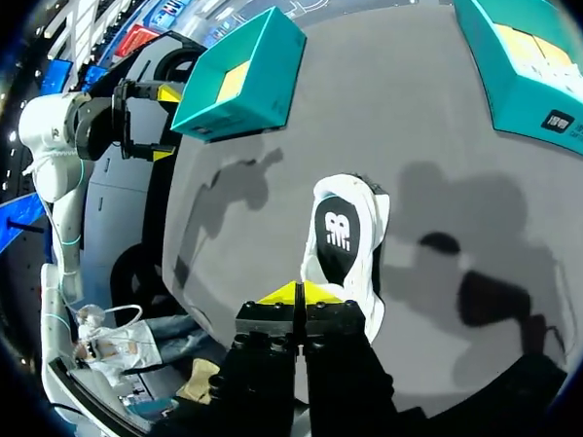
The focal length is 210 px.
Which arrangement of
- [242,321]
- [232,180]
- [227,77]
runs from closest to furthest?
[242,321] < [232,180] < [227,77]

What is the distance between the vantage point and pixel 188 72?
1.998 metres

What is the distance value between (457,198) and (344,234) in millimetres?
176

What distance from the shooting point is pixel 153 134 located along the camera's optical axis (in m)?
1.939

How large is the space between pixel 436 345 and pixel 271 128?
0.538 m

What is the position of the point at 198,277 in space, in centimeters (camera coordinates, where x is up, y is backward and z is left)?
(-19.2, -59.7, 30.0)

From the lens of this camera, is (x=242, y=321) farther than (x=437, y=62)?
No

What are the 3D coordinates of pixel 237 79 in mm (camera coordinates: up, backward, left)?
(456, -554, 183)

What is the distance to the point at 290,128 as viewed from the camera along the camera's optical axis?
0.409m

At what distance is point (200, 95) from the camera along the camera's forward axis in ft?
1.843

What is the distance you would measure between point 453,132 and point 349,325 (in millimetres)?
315

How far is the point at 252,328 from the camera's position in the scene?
7.1cm

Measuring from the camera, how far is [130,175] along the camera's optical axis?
5.942 ft

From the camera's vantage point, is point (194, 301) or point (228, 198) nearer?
point (228, 198)

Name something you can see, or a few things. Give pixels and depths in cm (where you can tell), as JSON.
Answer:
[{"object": "sneaker", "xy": [345, 232], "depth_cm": 25.5}, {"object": "box", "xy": [529, 60]}]

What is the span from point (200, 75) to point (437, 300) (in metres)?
0.863

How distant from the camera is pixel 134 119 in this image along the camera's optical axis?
1667 mm

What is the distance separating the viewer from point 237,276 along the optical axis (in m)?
0.476
